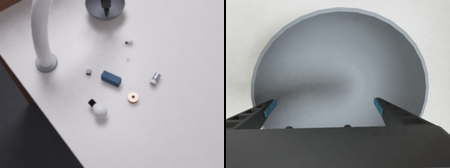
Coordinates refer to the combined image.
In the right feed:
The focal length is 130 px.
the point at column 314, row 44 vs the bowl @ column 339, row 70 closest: point at column 314, row 44
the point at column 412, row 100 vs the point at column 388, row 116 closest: point at column 388, row 116
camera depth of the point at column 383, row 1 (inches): 6.2
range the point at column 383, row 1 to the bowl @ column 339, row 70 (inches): 3.9
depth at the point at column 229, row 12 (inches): 6.1
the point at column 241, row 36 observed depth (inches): 6.5
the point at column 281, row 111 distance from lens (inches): 6.6
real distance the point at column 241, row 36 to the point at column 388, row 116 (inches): 7.5
